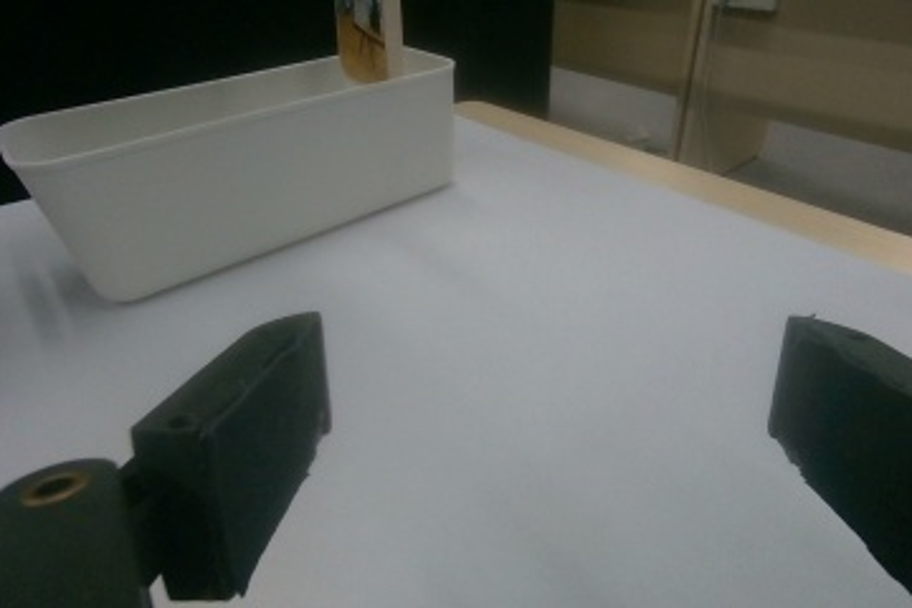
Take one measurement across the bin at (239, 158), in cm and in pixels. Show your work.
Physical span ≈ 26.2 cm
Edge pixels: (48, 221), (451, 71)
Span in the image = √((451 − 48)² + (221 − 71)²) = 430 px
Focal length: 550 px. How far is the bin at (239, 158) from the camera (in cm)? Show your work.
Distance = focal length × physical span ÷ span in the image = 550 × 26.2 ÷ 430 = 33.5 cm
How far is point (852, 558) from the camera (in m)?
0.198
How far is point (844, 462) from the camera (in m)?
0.082
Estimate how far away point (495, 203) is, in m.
0.429
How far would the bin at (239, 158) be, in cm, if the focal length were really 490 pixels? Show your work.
Distance = focal length × physical span ÷ span in the image = 490 × 26.2 ÷ 430 = 29.9 cm
